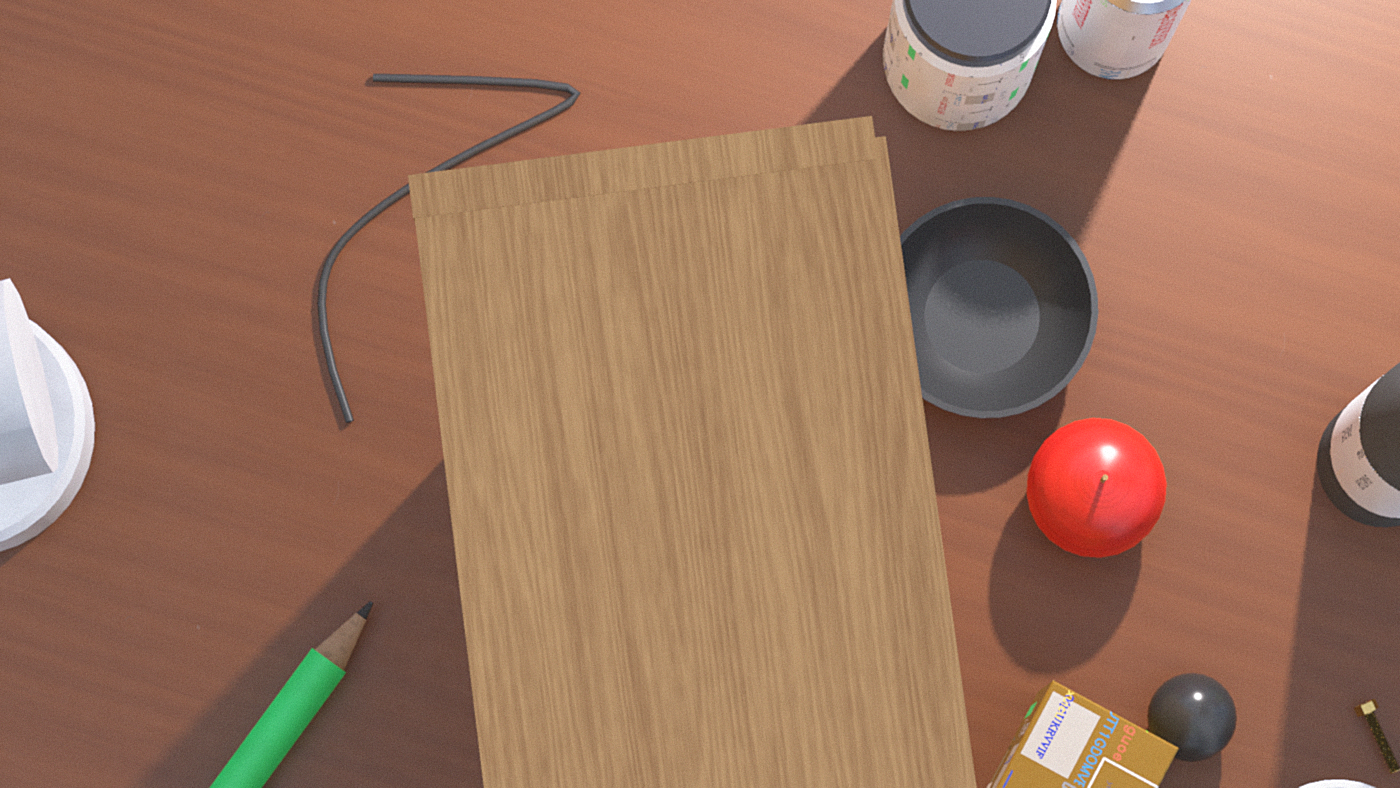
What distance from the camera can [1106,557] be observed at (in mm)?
1752

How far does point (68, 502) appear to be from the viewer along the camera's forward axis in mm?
1747

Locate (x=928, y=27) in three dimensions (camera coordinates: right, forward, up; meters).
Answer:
(0.098, 1.648, 0.157)

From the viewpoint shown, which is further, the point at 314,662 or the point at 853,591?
the point at 314,662

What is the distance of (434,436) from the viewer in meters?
1.760

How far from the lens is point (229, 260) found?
1772 mm

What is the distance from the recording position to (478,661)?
1.218 metres

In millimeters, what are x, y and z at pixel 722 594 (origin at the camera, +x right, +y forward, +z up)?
(7, 1221, -64)

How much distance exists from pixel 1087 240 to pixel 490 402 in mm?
601

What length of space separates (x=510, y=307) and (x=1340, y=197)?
651 mm

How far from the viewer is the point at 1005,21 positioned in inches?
64.90

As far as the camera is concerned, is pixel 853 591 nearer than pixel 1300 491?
Yes

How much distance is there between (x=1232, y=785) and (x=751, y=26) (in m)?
0.413

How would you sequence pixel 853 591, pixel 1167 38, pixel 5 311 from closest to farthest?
pixel 853 591 < pixel 5 311 < pixel 1167 38

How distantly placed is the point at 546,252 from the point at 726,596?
4.93 inches

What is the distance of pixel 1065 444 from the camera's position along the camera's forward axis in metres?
1.710

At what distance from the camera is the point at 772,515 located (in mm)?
1224
